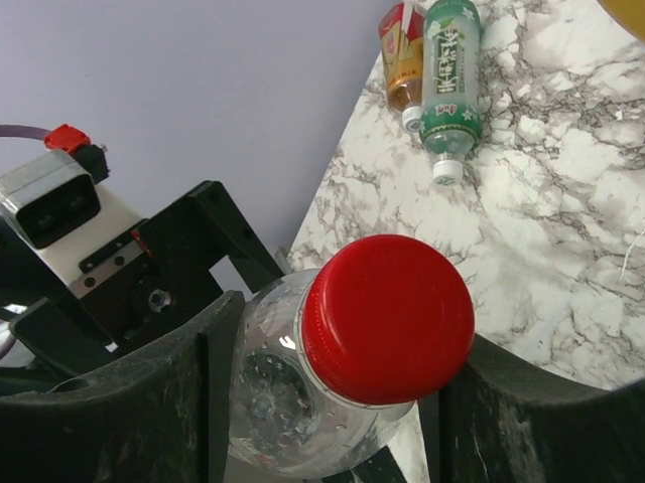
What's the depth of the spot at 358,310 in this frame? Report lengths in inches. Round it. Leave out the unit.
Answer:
4
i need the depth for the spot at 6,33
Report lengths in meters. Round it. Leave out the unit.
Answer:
0.60
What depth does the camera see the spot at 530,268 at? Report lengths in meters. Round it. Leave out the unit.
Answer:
0.38
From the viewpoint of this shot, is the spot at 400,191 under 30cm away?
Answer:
no
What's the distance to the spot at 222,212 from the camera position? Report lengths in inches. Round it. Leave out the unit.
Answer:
11
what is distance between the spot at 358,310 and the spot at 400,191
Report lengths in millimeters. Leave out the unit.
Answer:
504
